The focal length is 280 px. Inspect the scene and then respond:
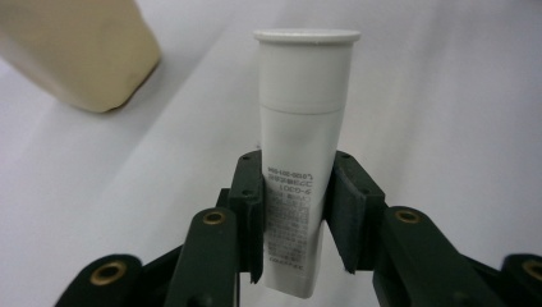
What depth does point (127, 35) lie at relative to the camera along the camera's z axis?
203 mm

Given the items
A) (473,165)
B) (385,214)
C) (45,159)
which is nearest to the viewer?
(385,214)

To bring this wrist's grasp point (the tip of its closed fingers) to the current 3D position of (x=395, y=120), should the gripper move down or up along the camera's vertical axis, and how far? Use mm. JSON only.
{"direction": "up", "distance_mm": 30}

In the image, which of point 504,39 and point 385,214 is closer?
point 385,214

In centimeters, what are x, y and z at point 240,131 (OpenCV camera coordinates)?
(-2.2, -1.6, 20.2)

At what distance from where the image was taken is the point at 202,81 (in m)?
0.233

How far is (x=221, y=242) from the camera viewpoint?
6.1 cm

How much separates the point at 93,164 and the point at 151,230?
0.077 metres

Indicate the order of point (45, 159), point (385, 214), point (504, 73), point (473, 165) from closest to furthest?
point (385, 214)
point (473, 165)
point (504, 73)
point (45, 159)

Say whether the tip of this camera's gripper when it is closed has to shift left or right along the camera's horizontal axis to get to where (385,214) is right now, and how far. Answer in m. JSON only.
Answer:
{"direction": "right", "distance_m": 0.020}

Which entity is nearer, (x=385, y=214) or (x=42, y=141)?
(x=385, y=214)

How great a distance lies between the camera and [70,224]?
0.603 feet

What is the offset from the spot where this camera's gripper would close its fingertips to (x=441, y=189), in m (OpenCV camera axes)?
(0.090, 0.014, 0.048)

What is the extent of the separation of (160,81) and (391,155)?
19.5cm

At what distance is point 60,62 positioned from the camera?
172 millimetres

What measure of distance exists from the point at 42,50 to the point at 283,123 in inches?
6.83

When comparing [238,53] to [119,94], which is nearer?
[119,94]

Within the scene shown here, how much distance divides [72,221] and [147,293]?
16.2 centimetres

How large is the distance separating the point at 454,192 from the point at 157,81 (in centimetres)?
23.6

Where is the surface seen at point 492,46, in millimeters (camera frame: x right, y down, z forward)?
(168, -81, 208)

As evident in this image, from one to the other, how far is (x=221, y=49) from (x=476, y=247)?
9.21 inches

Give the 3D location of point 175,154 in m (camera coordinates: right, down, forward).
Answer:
(-0.069, 0.000, 0.200)

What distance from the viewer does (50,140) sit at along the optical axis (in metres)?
0.224

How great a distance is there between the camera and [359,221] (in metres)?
0.074

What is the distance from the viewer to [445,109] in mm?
187

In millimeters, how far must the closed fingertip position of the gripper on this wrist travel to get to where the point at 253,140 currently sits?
88

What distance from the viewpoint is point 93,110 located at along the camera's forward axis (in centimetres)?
22.1
